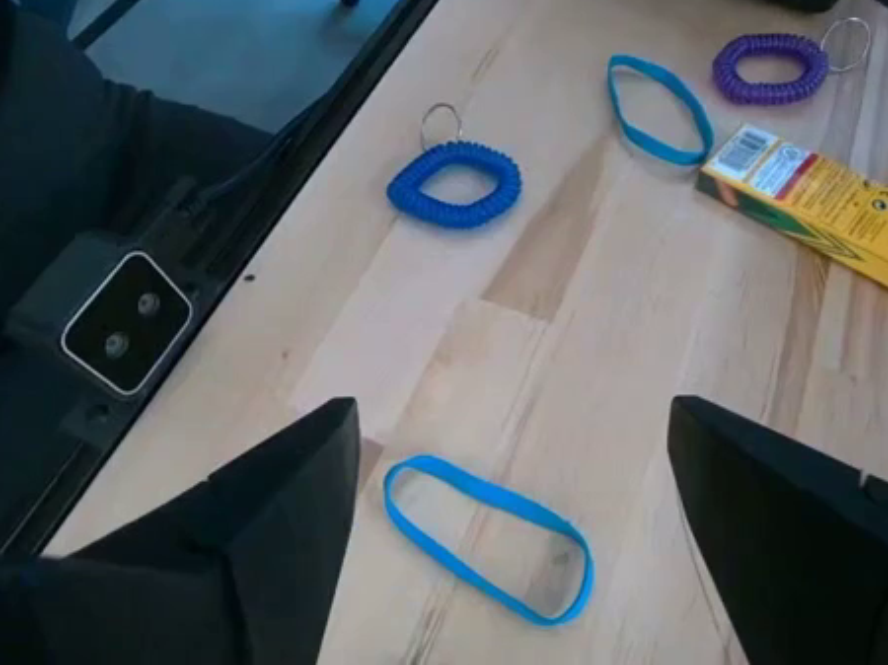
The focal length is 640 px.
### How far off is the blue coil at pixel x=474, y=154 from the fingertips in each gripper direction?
The move is 0.8 cm to the left, 2.0 cm up and 20.1 cm forward.

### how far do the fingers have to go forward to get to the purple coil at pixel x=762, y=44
24.8 cm along the approach axis.

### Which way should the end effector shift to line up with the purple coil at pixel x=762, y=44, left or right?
Right, judging by the image.

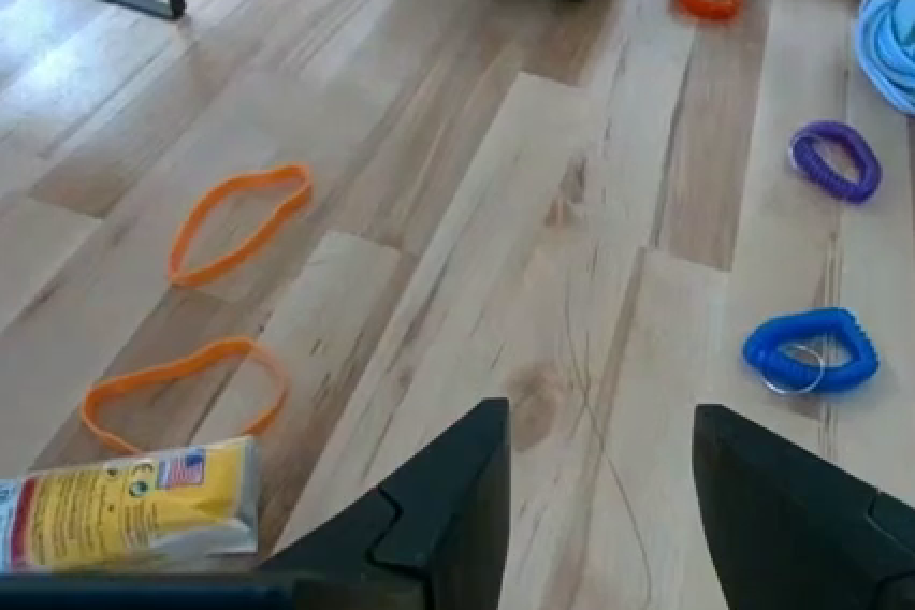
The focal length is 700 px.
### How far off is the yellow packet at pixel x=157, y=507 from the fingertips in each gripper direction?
The move is 12.4 cm to the left, 6.8 cm down and 7.8 cm forward.

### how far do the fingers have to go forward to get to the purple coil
25.9 cm along the approach axis.

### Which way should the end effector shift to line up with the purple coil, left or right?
Right, judging by the image.

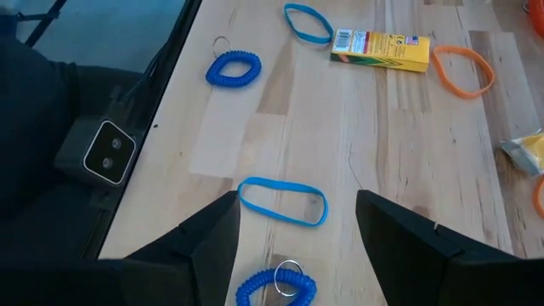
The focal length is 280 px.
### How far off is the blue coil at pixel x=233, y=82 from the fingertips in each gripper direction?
The move is 5.6 cm to the left, 2.5 cm up and 19.1 cm forward.

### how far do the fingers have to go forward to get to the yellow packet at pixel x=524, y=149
10.9 cm along the approach axis.

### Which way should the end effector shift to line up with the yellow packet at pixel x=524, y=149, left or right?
Right, judging by the image.

